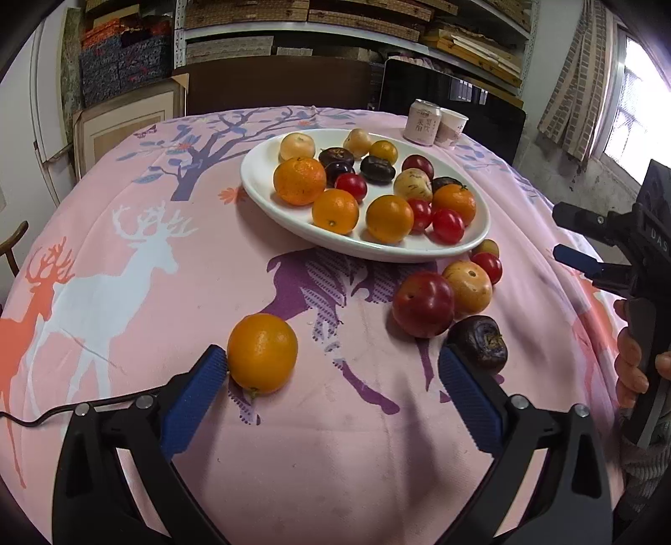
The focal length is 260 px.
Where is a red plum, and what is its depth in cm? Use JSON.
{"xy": [424, 303], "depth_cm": 14.2}
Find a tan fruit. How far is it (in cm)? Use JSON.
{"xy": [468, 287], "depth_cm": 16.1}
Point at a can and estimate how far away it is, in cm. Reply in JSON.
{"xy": [422, 122], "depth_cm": 41.6}
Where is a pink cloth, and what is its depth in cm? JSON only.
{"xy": [126, 210], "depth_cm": 20.3}
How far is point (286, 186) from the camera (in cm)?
20.5
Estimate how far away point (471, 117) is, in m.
1.03
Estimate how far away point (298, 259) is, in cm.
19.5
